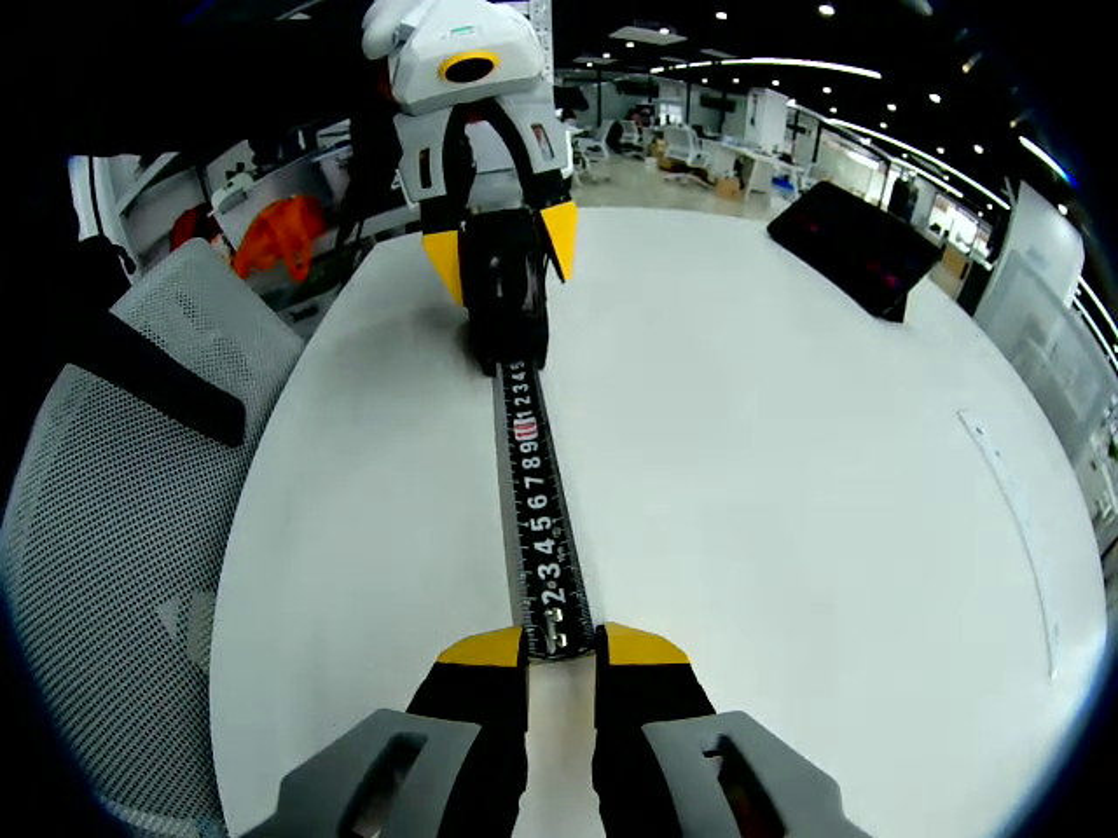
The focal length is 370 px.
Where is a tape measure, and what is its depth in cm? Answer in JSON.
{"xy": [556, 620], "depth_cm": 11.6}
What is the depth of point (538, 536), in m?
0.14
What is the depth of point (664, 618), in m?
0.13
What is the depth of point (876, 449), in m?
0.17
